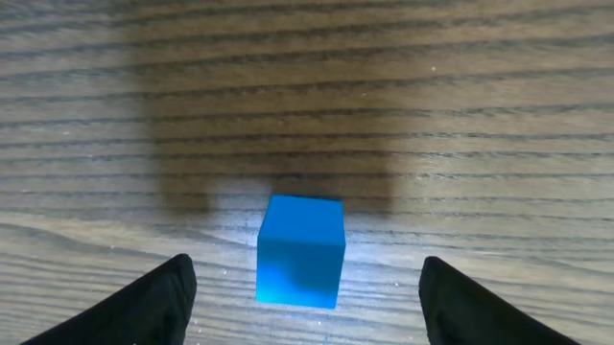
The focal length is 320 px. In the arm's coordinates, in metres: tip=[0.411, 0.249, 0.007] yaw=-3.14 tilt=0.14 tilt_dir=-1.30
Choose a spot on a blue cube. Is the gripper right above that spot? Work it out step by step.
Blue cube: at (300, 250)
Going straight down, the gripper lands at: (306, 272)
Error right in the picture ≈ -0.002 m
Error up in the picture ≈ 0.010 m
Picture right, in the arm's axes = (cos(yaw), sin(yaw)) = (cos(-3.14), sin(-3.14)) = (-1.000, -0.002)
Picture up, in the arm's axes = (-sin(yaw), cos(yaw)) = (0.002, -1.000)
Move = error right × picture right + error up × picture up = -0.002 × (-1.000, -0.002) + 0.010 × (0.002, -1.000) = (0.002, -0.010) m
Target = tip + move = (0.411, 0.249) + (0.002, -0.010) = (0.413, 0.239) m
Distance to move = √(0.002² + (-0.010)²) = 0.010 m
Lined up (within 0.02 m)? 0.010 < 0.02, so yes
